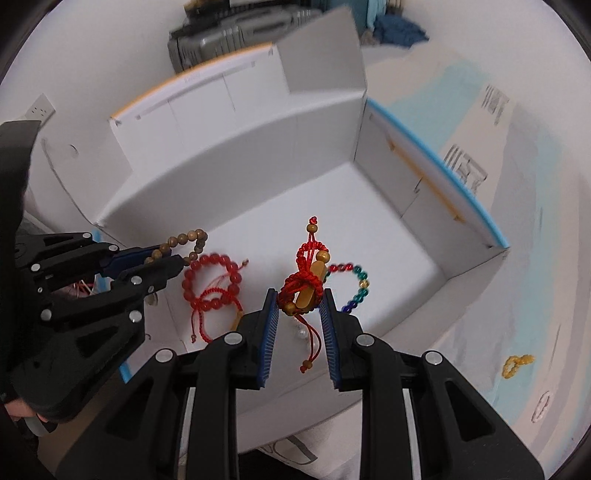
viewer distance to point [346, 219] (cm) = 29.1
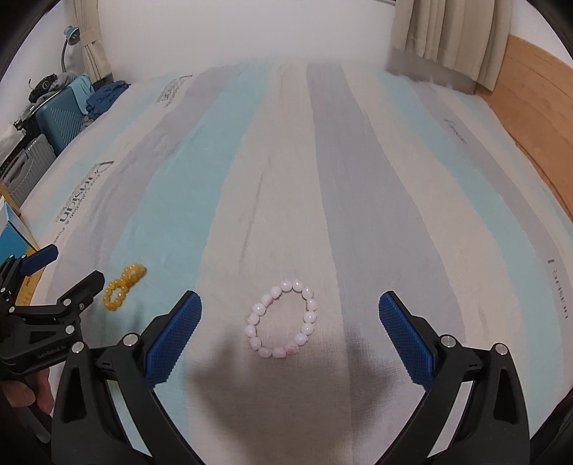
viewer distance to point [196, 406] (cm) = 14.1
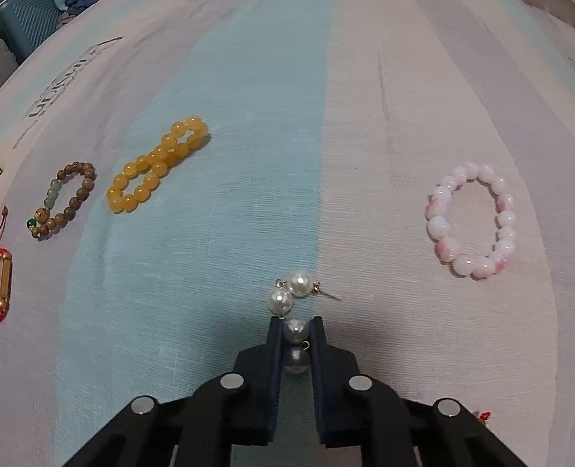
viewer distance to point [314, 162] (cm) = 16.6
